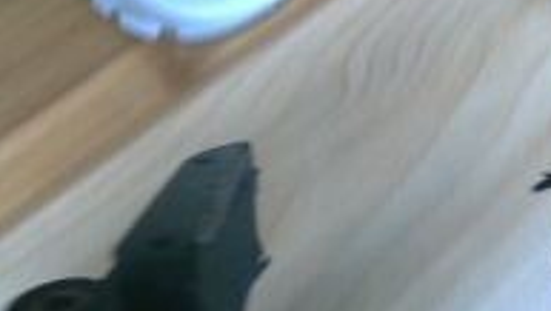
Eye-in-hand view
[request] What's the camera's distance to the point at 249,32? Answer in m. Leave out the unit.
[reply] 0.21
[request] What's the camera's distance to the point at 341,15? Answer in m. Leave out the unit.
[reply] 0.21
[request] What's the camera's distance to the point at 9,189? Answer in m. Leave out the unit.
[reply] 0.20
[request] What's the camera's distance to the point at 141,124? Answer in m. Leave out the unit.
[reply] 0.20
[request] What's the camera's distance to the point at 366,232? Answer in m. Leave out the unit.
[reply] 0.19
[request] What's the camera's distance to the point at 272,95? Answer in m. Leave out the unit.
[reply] 0.20
